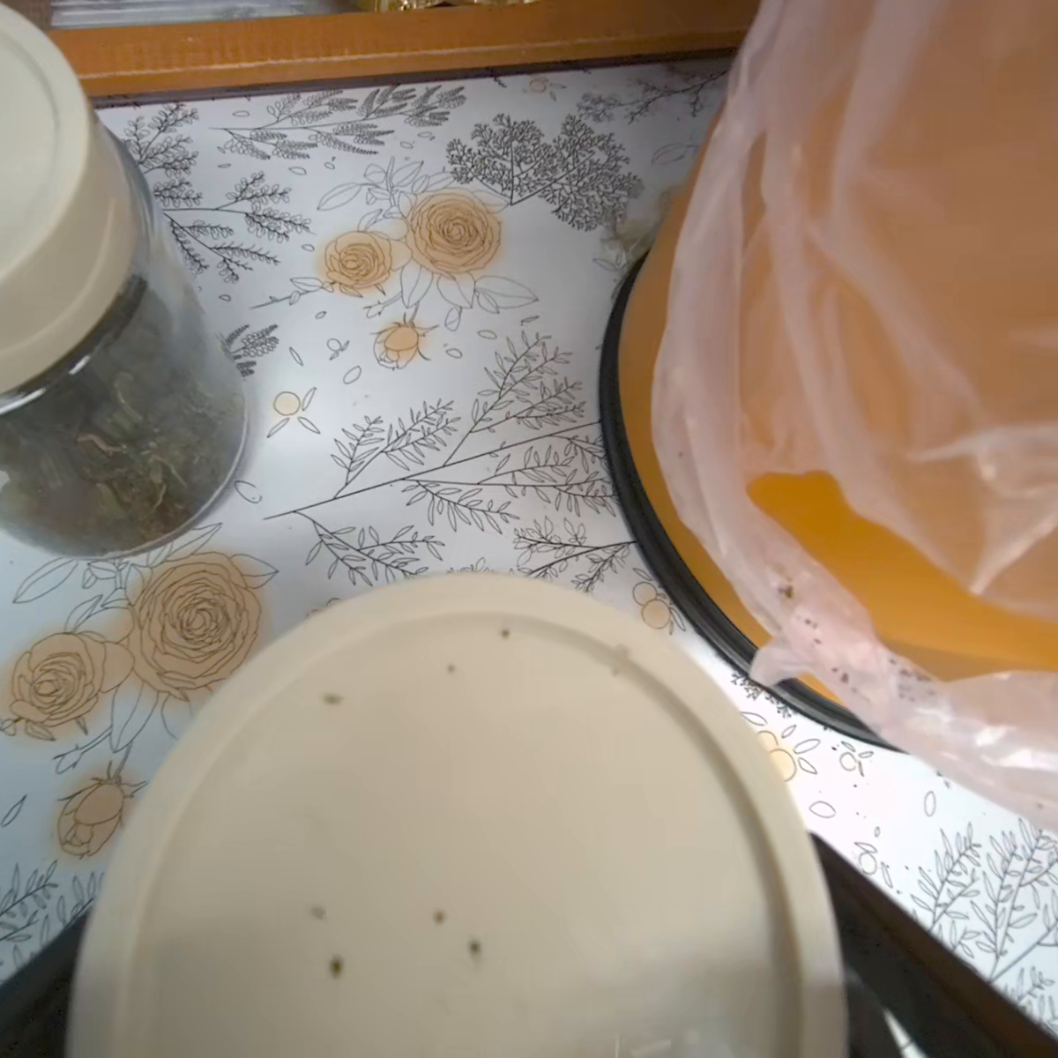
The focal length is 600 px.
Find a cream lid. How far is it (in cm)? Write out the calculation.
Location: (476, 755)
Opposite edges: (125, 816), (798, 816)
Span in pixels = 798 - 125 = 673 px
Actual span ≈ 7.7 cm
Distance from the camera = focal length * actual span / span in pixels = 600 * 7.7 / 673 = 6.9 cm
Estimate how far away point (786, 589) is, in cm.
11.9
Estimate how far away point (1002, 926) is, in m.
0.190
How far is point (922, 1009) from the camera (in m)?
0.064
